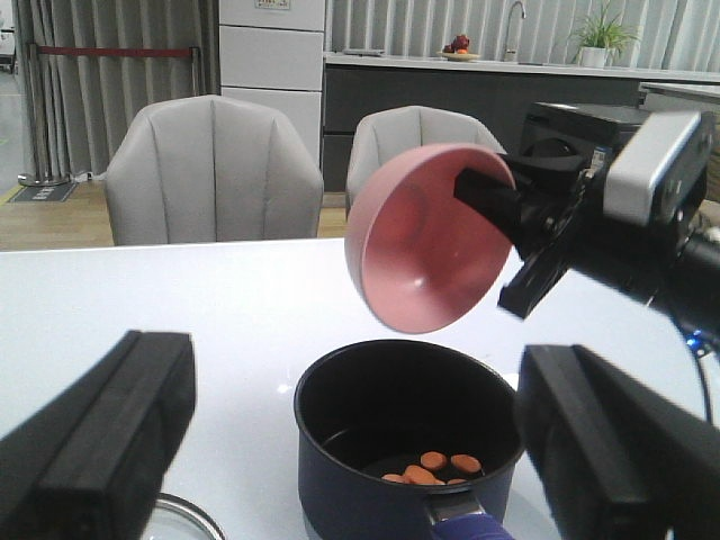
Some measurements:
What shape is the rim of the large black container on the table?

Round

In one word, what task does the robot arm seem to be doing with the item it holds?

Pouring

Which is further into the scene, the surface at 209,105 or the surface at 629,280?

The surface at 209,105

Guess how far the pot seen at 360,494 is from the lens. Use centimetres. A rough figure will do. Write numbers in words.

Thirty-five centimetres

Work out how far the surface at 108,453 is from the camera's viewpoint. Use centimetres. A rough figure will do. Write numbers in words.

Eight centimetres

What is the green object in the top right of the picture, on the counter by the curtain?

It is a leafy potted plant.

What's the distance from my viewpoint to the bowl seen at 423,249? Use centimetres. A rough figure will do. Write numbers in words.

Forty-one centimetres

